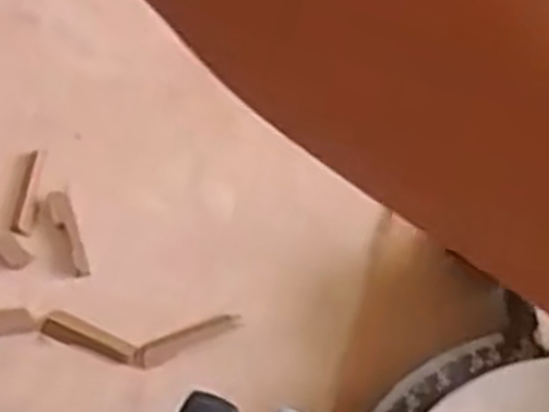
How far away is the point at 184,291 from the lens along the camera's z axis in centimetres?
67.8

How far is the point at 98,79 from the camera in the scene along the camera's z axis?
0.789 m

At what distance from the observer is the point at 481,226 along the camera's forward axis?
0.203 meters

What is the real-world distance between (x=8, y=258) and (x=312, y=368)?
0.755ft

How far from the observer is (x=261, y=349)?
66.4 centimetres

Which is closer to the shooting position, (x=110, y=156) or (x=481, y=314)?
(x=481, y=314)

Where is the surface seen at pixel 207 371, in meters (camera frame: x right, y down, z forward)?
(-0.045, 0.113, 0.659)

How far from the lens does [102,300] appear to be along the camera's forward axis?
0.677 metres

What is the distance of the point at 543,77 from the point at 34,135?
1.990 ft

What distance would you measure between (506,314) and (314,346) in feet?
0.439

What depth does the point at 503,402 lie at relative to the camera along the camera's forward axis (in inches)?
22.39

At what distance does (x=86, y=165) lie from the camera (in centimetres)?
72.5

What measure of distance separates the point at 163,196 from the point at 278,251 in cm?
9.5

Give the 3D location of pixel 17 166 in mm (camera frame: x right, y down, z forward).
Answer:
(-190, -29, 727)

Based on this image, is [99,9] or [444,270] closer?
[444,270]

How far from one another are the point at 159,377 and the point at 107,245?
10.5 cm

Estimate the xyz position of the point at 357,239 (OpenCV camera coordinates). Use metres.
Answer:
(0.058, 0.023, 0.670)

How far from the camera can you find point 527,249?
0.198 meters

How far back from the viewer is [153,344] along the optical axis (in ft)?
2.176

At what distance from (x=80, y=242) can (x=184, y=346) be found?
10.6 cm

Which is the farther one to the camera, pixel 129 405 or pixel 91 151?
pixel 91 151
